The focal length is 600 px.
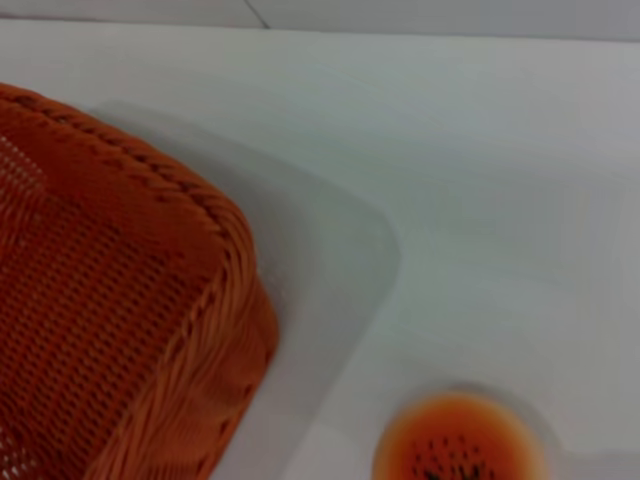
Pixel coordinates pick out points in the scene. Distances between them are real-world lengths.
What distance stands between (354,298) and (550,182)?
105 mm

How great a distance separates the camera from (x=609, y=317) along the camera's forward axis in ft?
0.796

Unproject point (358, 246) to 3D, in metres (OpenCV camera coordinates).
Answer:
(0.016, 0.003, 0.305)

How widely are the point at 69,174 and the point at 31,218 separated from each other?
0.064m

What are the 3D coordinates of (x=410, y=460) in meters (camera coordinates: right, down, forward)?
(0.033, 0.088, 0.244)

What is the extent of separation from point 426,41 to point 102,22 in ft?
0.928

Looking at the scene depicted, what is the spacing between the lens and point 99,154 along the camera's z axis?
29.9cm

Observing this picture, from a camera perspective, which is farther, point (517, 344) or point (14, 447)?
point (14, 447)

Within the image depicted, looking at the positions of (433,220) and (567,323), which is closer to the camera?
(567,323)

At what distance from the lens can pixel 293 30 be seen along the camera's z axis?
38.3 centimetres

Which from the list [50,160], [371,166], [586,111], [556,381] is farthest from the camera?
[50,160]

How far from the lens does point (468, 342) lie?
0.262 metres

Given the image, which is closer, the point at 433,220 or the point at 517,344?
the point at 517,344

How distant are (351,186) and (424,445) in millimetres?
137

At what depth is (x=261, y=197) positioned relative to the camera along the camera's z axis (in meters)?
0.345

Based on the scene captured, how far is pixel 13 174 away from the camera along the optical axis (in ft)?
1.318

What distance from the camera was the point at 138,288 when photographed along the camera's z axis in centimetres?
35.0

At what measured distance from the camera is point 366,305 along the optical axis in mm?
291

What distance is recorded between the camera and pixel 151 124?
1.350ft

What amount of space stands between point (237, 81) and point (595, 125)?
0.714 feet

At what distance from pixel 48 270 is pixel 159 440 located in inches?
8.48

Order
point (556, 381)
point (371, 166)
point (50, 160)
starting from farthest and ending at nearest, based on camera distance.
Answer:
point (50, 160), point (371, 166), point (556, 381)

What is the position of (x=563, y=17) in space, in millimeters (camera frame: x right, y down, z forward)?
(109, -104, 283)
